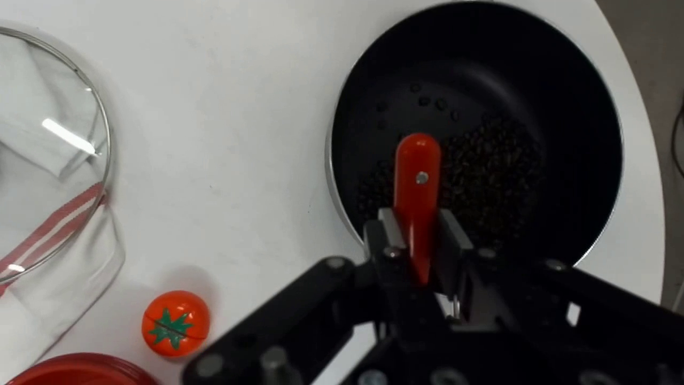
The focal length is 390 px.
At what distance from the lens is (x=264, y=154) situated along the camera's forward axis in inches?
15.78

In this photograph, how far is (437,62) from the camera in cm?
40.7

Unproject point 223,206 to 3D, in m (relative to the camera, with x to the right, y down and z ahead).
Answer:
(-0.119, 0.013, 0.394)

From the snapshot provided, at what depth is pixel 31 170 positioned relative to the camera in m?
0.354

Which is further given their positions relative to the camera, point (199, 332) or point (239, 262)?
point (239, 262)

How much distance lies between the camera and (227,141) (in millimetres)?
398

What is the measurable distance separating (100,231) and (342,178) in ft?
0.774

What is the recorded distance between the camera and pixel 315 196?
40.3cm

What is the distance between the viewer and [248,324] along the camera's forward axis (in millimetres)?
96

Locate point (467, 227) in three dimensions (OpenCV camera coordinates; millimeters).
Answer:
(127, 35, 399)

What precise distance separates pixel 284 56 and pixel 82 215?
248 millimetres

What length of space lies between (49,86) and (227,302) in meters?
0.266

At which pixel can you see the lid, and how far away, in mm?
[58, 142], 360 mm

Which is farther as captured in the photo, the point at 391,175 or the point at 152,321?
the point at 391,175

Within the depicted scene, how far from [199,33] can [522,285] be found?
1.309 feet

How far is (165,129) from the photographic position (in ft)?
1.286

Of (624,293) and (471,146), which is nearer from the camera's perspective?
(624,293)

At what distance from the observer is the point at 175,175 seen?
1.285ft
